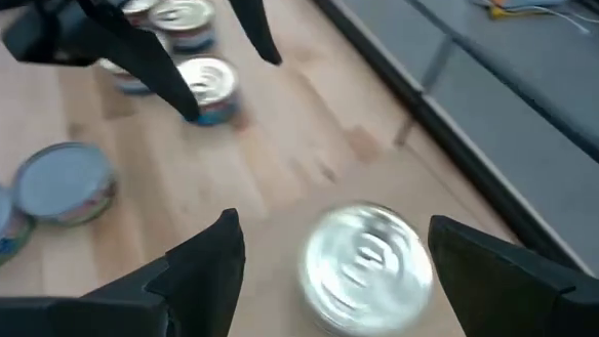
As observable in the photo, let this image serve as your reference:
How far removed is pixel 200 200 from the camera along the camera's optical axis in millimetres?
360

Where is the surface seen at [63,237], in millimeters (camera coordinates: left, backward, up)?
(236, -334, -69)

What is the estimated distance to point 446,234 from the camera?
93 mm

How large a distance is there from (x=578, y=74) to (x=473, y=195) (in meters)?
2.02

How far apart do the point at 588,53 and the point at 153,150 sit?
2.44 metres

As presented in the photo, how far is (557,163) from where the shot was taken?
1.43m

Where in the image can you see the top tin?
(366,268)

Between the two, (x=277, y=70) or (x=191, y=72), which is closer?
(x=191, y=72)

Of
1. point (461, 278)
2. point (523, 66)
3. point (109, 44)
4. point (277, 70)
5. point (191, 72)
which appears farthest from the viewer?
point (523, 66)

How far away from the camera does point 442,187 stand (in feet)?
1.03

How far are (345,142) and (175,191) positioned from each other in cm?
20.3

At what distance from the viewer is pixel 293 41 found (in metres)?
0.50

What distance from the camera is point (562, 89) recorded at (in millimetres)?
1695

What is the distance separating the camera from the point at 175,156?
0.39 meters

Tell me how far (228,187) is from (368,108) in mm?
210

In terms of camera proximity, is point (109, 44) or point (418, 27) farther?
point (418, 27)

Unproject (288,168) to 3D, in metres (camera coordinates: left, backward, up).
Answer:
(0.012, -0.384, 0.000)

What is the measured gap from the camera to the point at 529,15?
2.02 m
